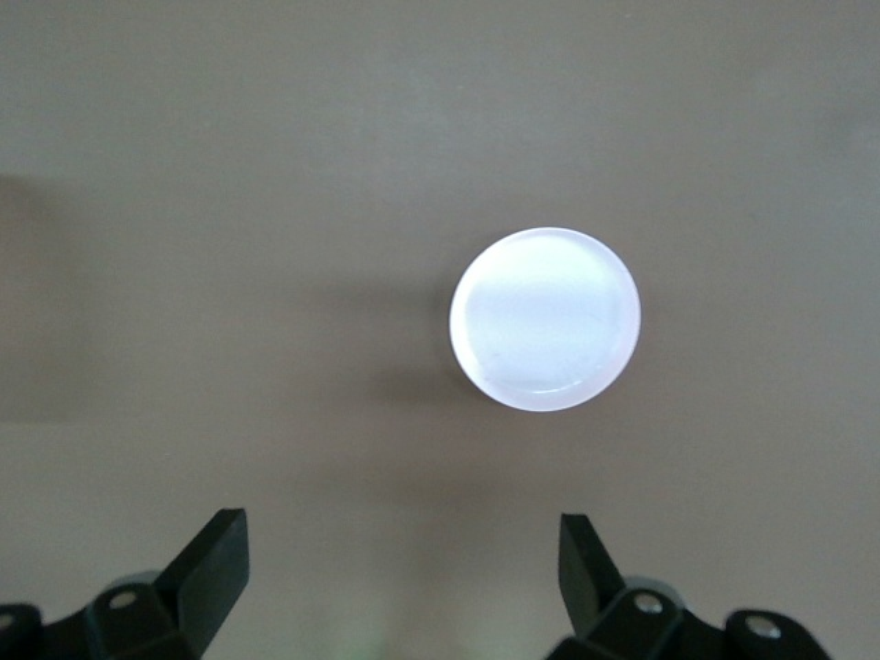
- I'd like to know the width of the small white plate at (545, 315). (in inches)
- It's about 7.3 in across.
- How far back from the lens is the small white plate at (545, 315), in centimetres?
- Depth: 53.5 cm.
